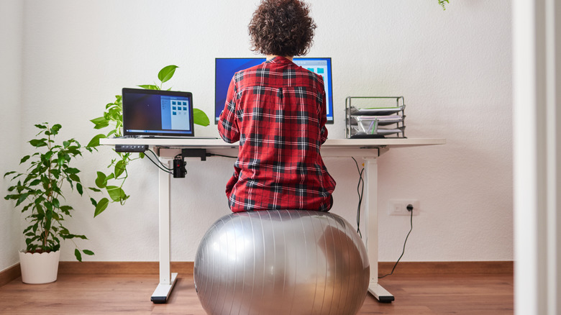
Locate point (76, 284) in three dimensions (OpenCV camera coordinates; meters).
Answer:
(-1.09, 0.68, 2.14)

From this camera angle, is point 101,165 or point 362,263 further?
point 101,165

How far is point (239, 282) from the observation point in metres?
1.07

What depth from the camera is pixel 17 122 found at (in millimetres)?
2299

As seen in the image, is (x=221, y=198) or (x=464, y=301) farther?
(x=221, y=198)

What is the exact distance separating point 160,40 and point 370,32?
1270 millimetres

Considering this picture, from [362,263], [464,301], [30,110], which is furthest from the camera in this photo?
[30,110]

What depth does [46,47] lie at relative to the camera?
7.75 feet

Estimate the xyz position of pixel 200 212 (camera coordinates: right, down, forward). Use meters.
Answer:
(-0.48, 0.33, 2.39)

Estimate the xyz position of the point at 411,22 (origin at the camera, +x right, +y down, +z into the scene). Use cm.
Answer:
(80, -82, 244)

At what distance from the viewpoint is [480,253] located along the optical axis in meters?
2.43

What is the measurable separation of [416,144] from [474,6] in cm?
121

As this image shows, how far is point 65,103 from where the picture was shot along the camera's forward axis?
2.37 metres

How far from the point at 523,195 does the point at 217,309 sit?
1.02 meters

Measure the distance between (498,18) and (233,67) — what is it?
5.45 ft

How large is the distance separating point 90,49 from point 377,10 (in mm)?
1737

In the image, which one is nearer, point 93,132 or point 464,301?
point 464,301

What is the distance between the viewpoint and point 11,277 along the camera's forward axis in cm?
217

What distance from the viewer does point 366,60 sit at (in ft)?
7.98

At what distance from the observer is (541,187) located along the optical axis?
245 mm

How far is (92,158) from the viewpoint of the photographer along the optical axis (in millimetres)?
2387

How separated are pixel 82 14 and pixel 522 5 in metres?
2.62

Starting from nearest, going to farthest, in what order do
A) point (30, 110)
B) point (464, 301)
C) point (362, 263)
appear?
point (362, 263) < point (464, 301) < point (30, 110)
